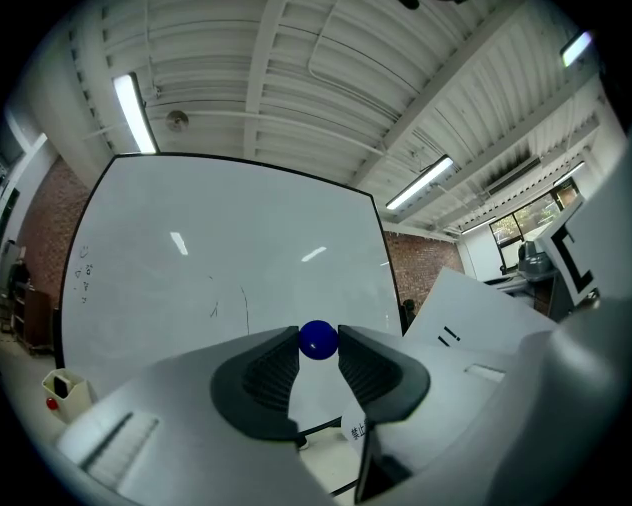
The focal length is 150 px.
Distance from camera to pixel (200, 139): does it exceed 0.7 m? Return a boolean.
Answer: true
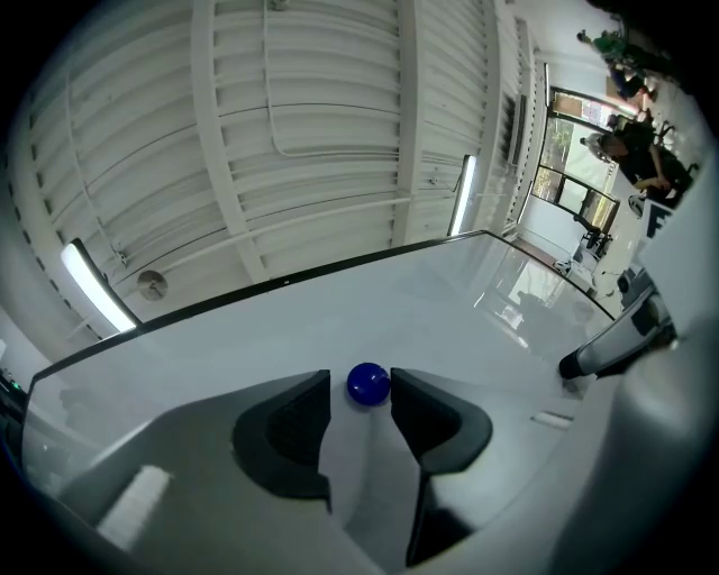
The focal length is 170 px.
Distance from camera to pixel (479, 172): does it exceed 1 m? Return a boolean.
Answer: true
